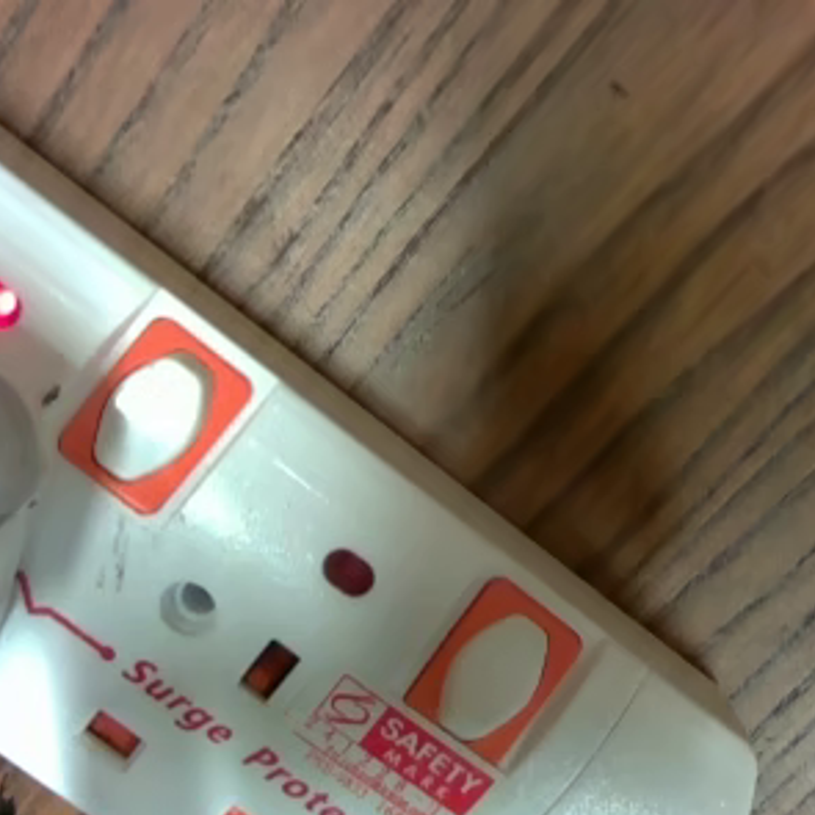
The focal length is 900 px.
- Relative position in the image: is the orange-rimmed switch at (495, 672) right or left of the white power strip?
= right
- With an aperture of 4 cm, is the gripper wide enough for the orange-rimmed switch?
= Yep.
